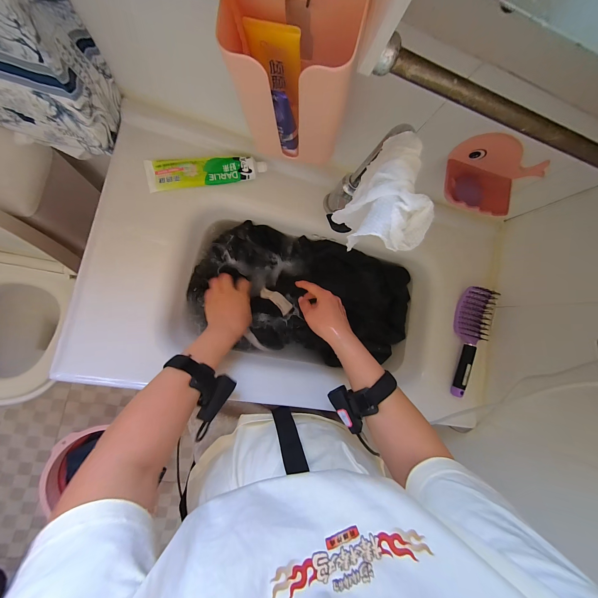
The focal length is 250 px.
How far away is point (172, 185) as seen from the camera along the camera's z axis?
0.450 metres

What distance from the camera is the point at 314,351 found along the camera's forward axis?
54.3 cm

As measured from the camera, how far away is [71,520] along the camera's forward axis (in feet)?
0.653

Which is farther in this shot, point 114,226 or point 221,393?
point 114,226

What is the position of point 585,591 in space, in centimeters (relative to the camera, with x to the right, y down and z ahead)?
(19.7, 20.1, 17.4)

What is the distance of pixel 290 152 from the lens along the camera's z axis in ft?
1.257

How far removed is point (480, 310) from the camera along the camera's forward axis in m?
0.556

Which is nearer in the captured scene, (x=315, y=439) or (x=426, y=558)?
(x=426, y=558)

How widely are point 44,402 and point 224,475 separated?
1.181 metres

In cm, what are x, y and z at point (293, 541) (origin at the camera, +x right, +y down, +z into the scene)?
(-0.5, 22.4, 23.3)

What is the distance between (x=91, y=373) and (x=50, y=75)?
1.356 ft

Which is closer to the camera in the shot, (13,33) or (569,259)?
(13,33)

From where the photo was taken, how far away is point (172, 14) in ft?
1.194

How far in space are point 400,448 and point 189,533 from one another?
0.824ft

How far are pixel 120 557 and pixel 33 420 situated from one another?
132.7cm

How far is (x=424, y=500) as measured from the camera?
0.261 meters

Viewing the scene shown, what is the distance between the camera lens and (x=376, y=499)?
25.5 centimetres

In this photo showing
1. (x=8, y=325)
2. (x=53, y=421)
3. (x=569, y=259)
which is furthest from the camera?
(x=53, y=421)

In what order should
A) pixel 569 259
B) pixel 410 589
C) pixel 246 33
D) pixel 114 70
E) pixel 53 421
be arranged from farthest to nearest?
pixel 53 421 > pixel 569 259 > pixel 114 70 > pixel 246 33 > pixel 410 589

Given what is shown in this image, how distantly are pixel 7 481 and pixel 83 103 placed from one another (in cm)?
147.2

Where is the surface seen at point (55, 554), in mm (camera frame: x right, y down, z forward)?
(-175, 183, 182)

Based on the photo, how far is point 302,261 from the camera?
1.824ft

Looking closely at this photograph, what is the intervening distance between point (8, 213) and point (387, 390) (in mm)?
780
